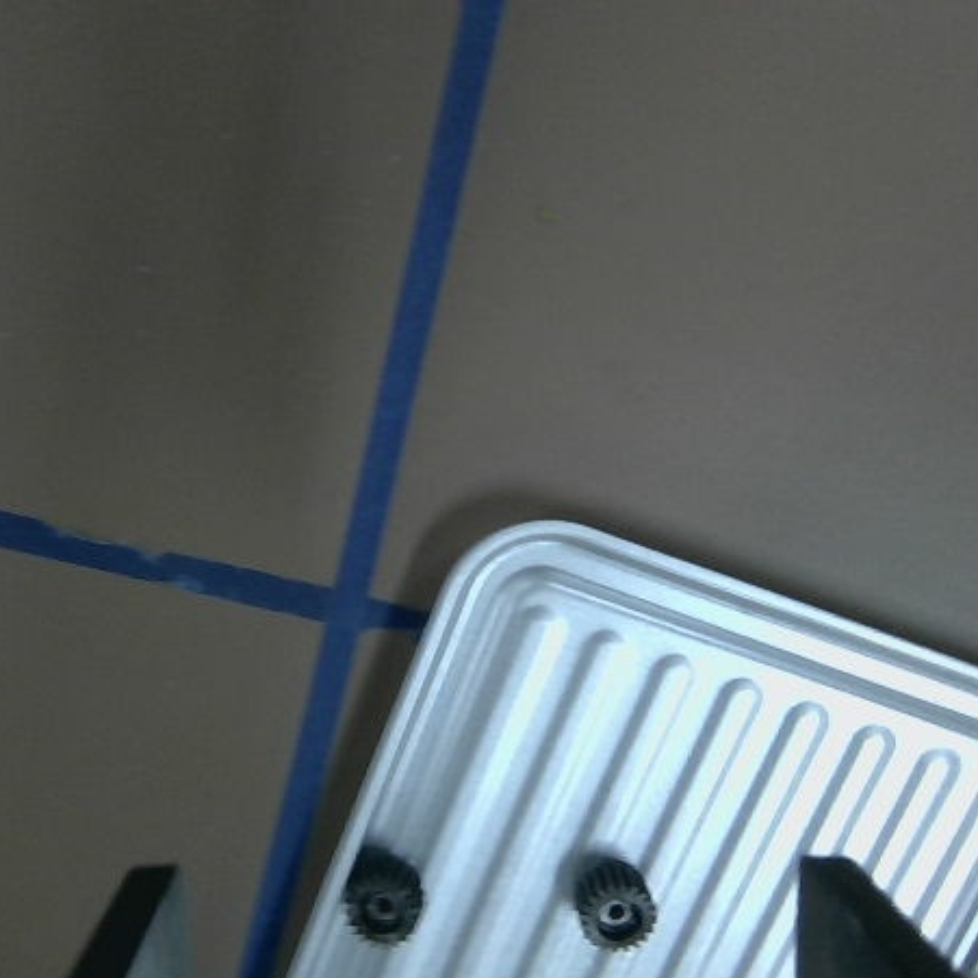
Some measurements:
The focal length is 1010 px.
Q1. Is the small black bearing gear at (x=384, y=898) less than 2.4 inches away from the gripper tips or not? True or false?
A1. false

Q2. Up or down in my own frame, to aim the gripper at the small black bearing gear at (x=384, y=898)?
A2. down

